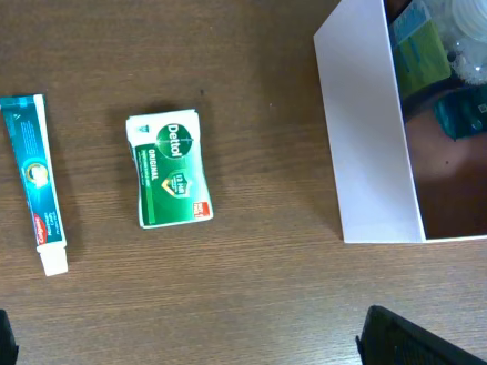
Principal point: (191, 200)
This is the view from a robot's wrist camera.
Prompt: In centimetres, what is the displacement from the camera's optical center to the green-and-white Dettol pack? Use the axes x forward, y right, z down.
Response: (27.3, -2.0, -5.0)

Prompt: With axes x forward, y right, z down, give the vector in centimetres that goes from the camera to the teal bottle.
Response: (29.1, 23.2, -7.4)

